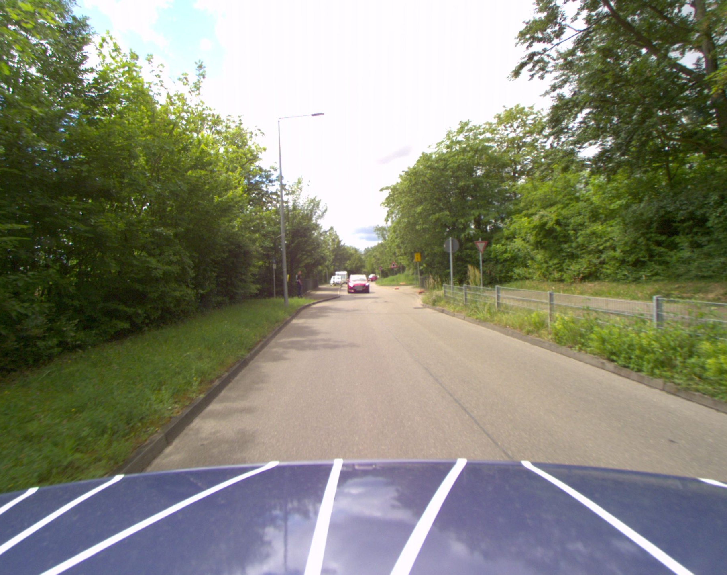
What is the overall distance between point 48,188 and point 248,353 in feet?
14.0

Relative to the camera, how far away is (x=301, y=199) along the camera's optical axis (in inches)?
1003

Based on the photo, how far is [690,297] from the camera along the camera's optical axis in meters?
12.3

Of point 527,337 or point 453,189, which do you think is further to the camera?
point 453,189

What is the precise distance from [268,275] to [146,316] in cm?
1929

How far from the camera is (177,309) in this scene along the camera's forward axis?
29.9 feet

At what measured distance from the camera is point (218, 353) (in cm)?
659

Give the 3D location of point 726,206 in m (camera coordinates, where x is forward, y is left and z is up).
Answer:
(12.06, -11.18, 2.51)

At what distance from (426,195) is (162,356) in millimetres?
29693

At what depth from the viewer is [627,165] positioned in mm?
16003

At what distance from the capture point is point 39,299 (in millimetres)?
5655

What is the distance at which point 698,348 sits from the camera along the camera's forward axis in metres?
4.78

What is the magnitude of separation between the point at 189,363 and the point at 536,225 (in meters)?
18.1

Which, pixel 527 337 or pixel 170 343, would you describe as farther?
pixel 527 337

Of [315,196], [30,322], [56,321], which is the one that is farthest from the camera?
[315,196]

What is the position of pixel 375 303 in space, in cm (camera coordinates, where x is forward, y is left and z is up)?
(2011, -57, -88)

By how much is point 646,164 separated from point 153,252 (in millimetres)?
17903

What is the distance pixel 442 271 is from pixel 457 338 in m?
19.9

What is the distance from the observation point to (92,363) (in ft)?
18.7

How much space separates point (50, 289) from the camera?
5434 millimetres

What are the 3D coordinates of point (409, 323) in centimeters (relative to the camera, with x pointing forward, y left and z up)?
(1194, -142, -115)

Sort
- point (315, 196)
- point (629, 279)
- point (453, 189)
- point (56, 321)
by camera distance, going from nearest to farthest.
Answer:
point (56, 321)
point (629, 279)
point (315, 196)
point (453, 189)

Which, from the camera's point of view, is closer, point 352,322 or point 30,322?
point 30,322
